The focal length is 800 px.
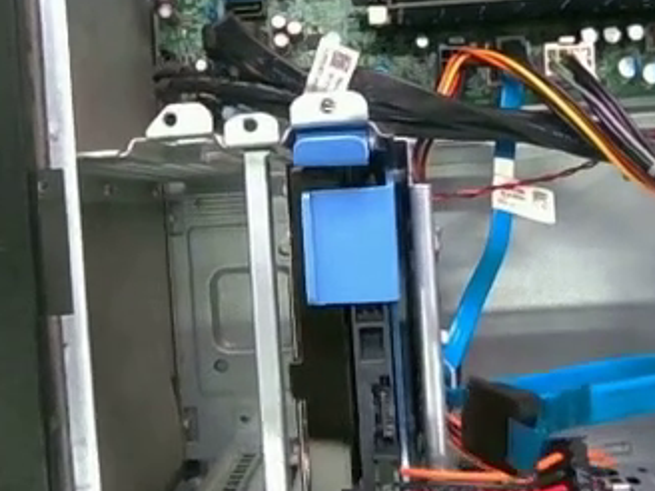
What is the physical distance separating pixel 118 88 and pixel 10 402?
0.13 meters

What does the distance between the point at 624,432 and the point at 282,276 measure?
21.2cm

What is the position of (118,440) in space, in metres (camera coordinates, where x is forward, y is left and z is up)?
(0.244, 0.063, -0.059)

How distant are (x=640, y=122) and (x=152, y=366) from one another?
0.21m

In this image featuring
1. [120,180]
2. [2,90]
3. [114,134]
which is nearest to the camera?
[2,90]

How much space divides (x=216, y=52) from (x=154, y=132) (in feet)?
0.36

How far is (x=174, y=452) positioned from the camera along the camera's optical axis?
0.32 metres

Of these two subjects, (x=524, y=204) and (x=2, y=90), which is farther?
(x=524, y=204)

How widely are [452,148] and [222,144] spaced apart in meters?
0.16

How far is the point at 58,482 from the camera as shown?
0.17 meters

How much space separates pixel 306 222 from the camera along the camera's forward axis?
0.586 feet

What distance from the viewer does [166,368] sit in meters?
0.32

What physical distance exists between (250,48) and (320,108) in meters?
0.09

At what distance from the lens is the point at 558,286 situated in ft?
1.09

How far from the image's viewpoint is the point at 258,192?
0.602 ft

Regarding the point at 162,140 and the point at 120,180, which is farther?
the point at 120,180

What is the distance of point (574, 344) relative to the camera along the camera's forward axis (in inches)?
13.14

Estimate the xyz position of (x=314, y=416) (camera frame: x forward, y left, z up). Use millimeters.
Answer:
(187, 3, -40)

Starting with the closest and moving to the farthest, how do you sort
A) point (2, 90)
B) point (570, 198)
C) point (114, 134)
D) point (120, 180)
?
point (2, 90) → point (114, 134) → point (120, 180) → point (570, 198)

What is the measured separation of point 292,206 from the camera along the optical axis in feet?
0.60

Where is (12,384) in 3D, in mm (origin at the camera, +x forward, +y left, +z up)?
(170, 66, -29)

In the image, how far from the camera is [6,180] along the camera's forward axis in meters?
0.17
